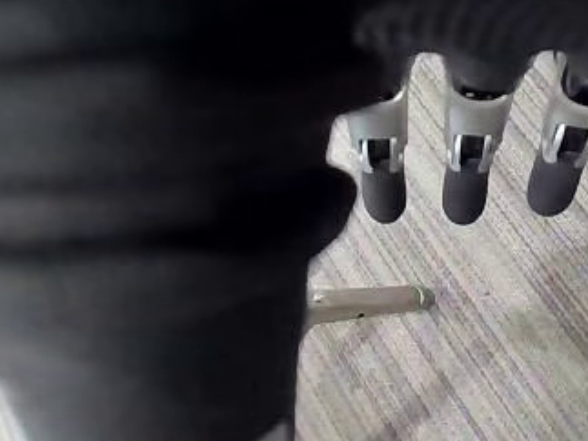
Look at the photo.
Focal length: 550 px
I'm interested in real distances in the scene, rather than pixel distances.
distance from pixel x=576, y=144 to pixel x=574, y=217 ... 47 cm
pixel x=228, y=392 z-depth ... 7 cm
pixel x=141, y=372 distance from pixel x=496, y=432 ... 62 cm
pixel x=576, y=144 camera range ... 15 cm
